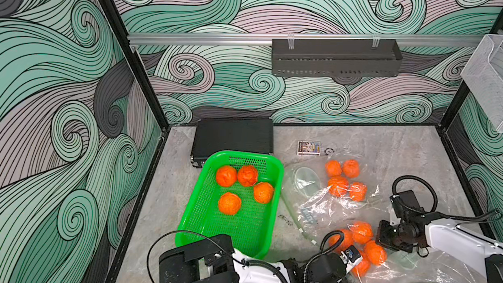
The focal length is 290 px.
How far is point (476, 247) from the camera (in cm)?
51.9
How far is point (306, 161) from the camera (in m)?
1.08
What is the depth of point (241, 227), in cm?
93.6
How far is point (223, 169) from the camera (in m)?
1.00
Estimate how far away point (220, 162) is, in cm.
101.3
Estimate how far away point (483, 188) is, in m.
1.04
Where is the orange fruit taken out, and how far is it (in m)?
(226, 176), 0.987 m
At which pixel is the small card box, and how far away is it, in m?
(305, 148), 1.135 m
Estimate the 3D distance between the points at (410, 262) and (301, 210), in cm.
35.4
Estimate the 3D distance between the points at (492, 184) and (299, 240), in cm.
67.6
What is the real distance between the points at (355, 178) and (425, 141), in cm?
36.2
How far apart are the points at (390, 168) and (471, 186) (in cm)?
30.9
